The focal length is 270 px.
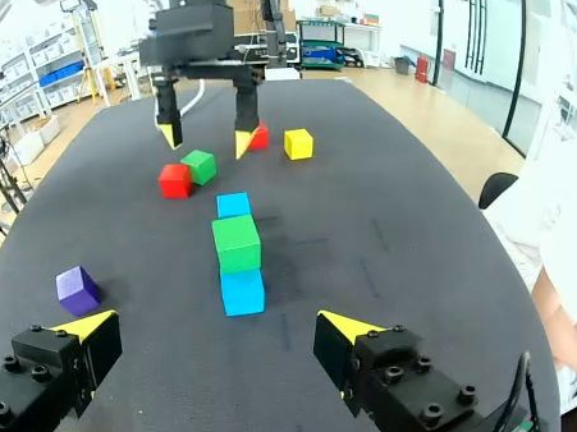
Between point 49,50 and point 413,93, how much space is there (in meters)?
5.299

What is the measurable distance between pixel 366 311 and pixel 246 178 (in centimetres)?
21.0

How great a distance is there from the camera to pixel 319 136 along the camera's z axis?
0.419 m

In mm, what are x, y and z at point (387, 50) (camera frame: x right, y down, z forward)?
(1964, -2930, 4025)

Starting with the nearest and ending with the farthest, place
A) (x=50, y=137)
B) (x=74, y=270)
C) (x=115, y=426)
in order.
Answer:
1. (x=115, y=426)
2. (x=74, y=270)
3. (x=50, y=137)

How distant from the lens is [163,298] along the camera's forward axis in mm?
205

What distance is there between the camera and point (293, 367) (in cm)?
17.4

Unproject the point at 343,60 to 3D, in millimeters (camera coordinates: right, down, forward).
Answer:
(995, -2418, 3735)

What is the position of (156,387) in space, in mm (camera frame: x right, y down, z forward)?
(-88, 126, 149)

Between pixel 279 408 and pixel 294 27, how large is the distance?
4.081m

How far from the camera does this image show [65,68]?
2541mm

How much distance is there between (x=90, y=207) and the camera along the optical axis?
0.925 ft

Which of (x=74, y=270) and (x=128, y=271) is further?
(x=128, y=271)

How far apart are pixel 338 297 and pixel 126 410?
0.191 metres

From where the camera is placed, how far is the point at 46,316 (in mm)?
167

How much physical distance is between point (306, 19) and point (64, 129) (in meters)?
3.676

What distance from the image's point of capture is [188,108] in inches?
19.58

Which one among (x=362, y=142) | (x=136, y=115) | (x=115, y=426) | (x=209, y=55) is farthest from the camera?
(x=136, y=115)

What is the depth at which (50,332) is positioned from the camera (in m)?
0.052

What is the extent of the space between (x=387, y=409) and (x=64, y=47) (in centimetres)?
469.5

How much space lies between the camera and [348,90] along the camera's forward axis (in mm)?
602

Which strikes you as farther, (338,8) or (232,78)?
(338,8)

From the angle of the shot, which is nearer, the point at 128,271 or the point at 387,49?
the point at 128,271
